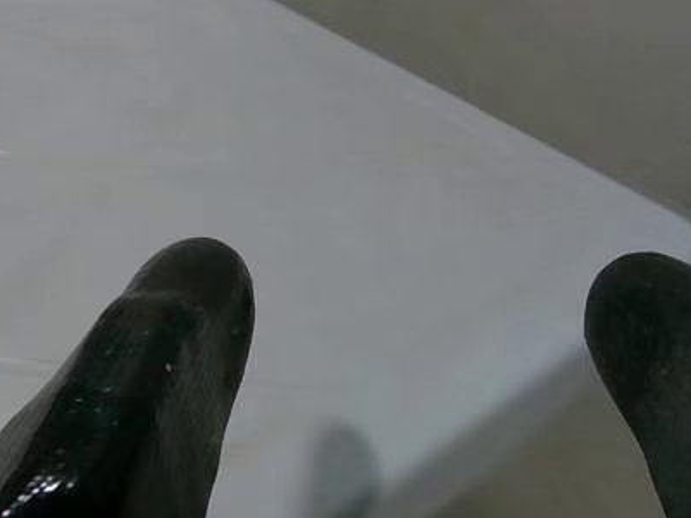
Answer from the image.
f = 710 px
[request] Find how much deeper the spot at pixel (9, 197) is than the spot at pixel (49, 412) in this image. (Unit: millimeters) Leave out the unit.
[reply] 216
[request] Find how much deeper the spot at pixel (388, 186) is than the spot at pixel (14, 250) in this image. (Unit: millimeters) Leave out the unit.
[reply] 78
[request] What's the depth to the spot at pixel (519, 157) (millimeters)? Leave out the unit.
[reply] 376
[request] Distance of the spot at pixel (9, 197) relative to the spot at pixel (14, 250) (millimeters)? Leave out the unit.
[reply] 38
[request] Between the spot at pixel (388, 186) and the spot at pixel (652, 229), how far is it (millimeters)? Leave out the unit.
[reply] 128
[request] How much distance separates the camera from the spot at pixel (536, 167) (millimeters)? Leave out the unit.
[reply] 369
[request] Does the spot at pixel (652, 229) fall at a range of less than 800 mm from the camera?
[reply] yes
